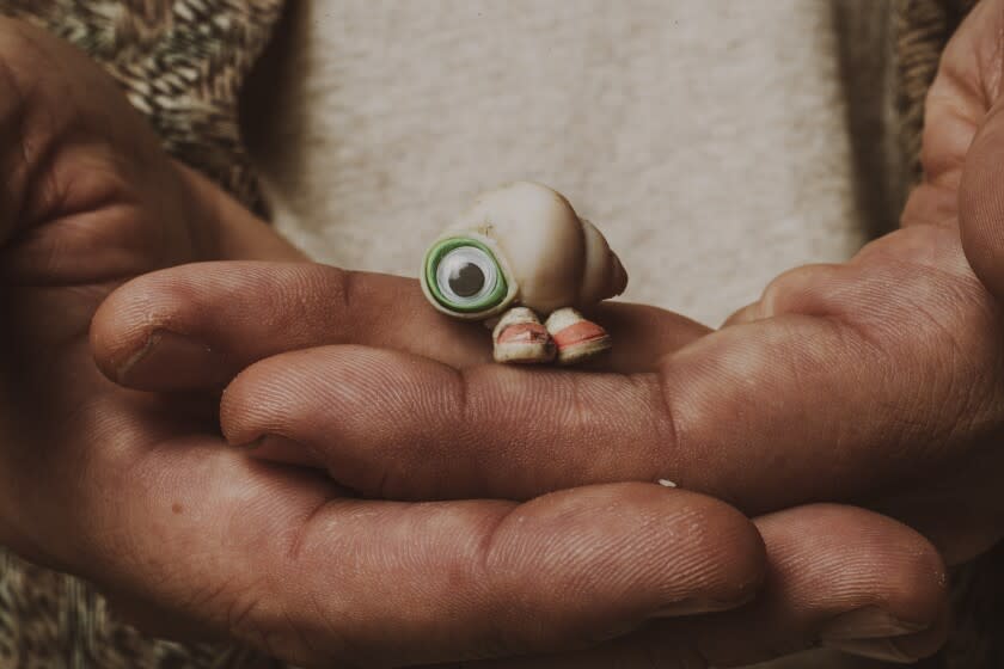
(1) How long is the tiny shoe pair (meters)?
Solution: Around 0.016 m.
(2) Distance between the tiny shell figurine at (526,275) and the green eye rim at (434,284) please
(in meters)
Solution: Around 0.014 m.
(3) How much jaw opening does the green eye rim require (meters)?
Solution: Around 0.012 m.
